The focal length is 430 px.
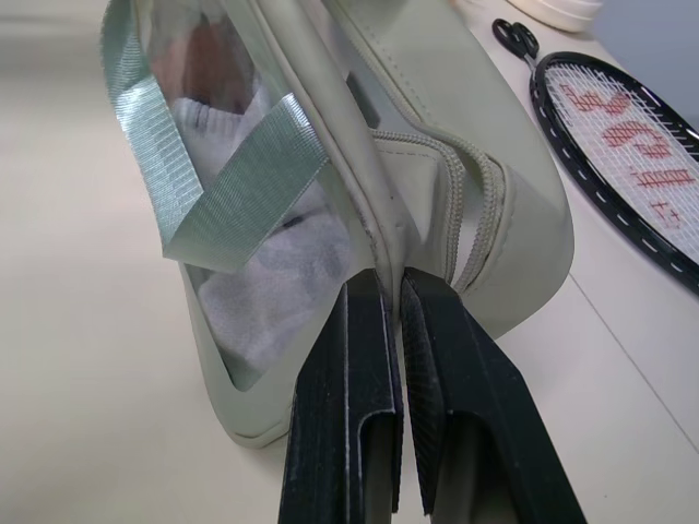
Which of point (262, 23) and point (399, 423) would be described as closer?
point (399, 423)

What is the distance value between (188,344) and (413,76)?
0.491ft

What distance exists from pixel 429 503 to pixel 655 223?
0.45m

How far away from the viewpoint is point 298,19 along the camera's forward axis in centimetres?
10.2

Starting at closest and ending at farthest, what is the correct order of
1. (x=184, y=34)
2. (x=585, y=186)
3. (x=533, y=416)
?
(x=533, y=416) → (x=184, y=34) → (x=585, y=186)

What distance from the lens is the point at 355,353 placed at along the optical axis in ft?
0.22

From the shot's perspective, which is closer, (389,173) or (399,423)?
(399,423)

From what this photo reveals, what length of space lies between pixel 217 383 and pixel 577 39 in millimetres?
667

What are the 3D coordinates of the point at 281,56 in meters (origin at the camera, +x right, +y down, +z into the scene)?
(-0.015, -0.049, 0.102)

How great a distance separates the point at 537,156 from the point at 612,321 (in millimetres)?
254

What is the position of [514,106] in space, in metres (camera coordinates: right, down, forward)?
(0.056, -0.051, 0.142)

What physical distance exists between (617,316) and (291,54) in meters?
0.33

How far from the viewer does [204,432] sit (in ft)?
0.60

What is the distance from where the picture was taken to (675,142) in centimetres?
50.9

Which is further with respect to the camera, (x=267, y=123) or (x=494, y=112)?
(x=494, y=112)

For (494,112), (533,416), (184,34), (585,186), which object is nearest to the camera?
(533,416)

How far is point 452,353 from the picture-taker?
0.217 feet

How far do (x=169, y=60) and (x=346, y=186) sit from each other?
0.463 ft

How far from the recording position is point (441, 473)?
0.07 metres

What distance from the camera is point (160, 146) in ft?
0.59

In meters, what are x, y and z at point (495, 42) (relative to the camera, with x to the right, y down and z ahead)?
(0.181, -0.263, 0.514)

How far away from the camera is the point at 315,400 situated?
62mm

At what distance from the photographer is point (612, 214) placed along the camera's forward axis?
0.39m
